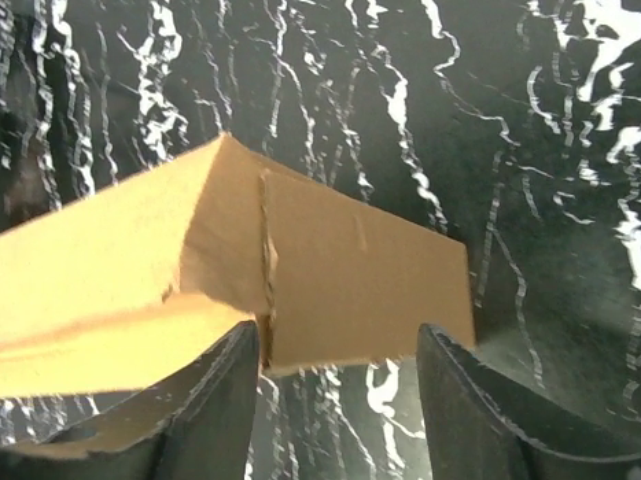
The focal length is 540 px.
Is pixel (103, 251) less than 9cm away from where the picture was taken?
No.
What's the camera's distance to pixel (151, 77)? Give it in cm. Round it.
49cm.
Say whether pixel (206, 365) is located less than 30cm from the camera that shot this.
Yes.
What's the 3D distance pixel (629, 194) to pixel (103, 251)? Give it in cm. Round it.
24cm.
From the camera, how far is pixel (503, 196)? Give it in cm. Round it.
30cm.
